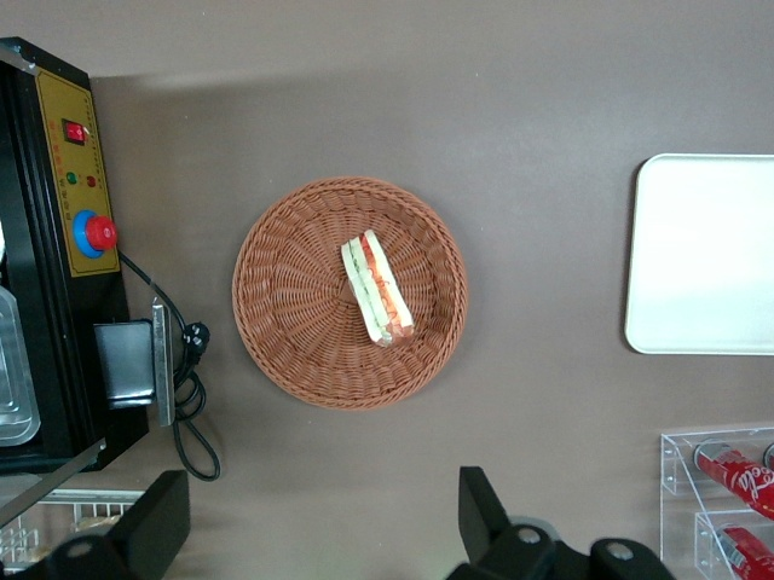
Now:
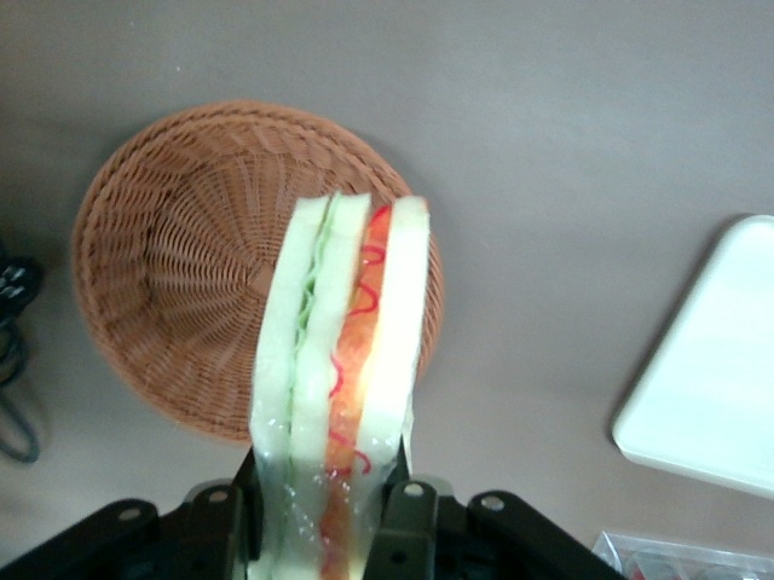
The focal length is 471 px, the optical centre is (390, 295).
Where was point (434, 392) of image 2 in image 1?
[484, 345]
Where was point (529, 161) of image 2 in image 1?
[491, 169]
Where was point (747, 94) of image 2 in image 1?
[609, 90]
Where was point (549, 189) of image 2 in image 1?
[511, 181]
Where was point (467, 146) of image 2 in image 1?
[450, 172]
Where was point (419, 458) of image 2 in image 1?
[490, 403]
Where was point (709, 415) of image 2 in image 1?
[694, 305]
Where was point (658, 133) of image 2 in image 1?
[565, 128]
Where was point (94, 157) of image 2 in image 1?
[231, 246]
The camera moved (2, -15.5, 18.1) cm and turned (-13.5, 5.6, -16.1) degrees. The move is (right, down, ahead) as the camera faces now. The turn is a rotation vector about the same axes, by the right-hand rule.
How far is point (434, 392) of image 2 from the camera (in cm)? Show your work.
Same point in image 1: (484, 345)
Lens distortion: small
Corrected for the turn = (484, 345) rotated by (13.5, -5.6, 16.1) degrees = (435, 252)
Disparity in y = 252 − 392 = -140 px
Pixels from centre = 252 − 295 = -43 px
Depth = (focal length × move down − pixels from centre × move ahead) / disparity = (471 × (-15.5) − (-43) × 18.1) / (-140) = (-7300.5 − (-778.3)) / (-140) = -6522.2 / (-140) = 46.6 cm
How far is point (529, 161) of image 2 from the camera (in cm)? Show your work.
Same point in image 1: (491, 169)
Lens distortion: small
Corrected for the turn = (491, 169) rotated by (13.5, -5.6, 16.1) degrees = (500, 75)
Disparity in y = 75 − 161 = -86 px
Pixels from centre = 75 − 295 = -220 px
Depth = (focal length × move down − pixels from centre × move ahead) / disparity = (471 × (-15.5) − (-220) × 18.1) / (-86) = (-7300.5 − (-3982)) / (-86) = -3318.5 / (-86) = 38.6 cm
